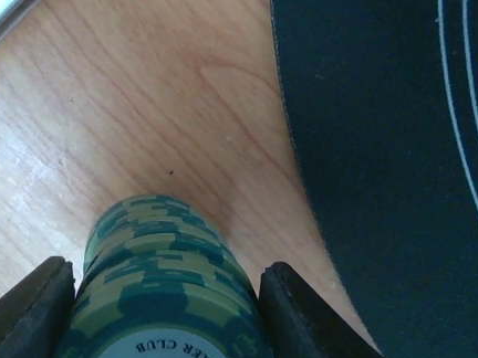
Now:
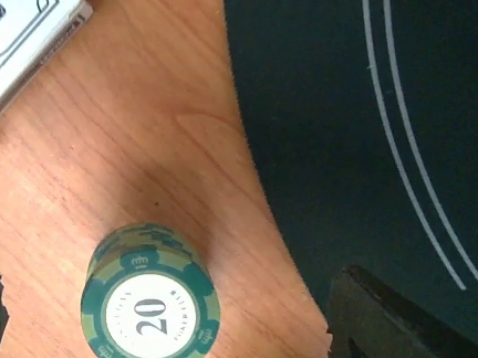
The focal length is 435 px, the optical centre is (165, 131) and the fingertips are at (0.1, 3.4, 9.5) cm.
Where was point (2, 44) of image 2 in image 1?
out of view
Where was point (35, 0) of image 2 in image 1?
out of view
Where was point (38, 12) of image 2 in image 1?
out of view
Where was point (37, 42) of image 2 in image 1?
out of view
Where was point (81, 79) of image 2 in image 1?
[87, 16]
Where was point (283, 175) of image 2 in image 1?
[322, 144]
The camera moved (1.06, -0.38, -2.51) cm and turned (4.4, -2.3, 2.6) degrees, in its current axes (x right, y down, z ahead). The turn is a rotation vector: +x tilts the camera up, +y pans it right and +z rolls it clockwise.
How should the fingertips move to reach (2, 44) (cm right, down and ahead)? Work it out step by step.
Match in image 1: out of view, so can't triangulate
Estimated depth ≈ 12.6 cm
Right of the camera = (x - centre x) × depth / focal length = (2 - 165) × 12.6 / 435 = -4.7 cm
Down from the camera = (y - centre y) × depth / focal length = (44 - 131) × 12.6 / 435 = -2.5 cm
Offset = (right, down, depth) - fingertips = (-4.7, -2.5, 12.6) - (0.1, 3.4, 9.5) = (-4.8, -5.9, 3.1) cm
Would closing now pinch that exact spot? no
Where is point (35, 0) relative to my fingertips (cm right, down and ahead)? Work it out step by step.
Match in image 1: out of view, so can't triangulate
Estimated depth ≈ 12.5 cm
Right of the camera = (x - centre x) × depth / focal length = (35 - 165) × 12.5 / 435 = -3.7 cm
Down from the camera = (y - centre y) × depth / focal length = (0 - 131) × 12.5 / 435 = -3.8 cm
Offset = (right, down, depth) - fingertips = (-3.7, -3.8, 12.5) - (0.1, 3.4, 9.5) = (-3.8, -7.2, 3.0) cm
Would closing now pinch that exact spot? no
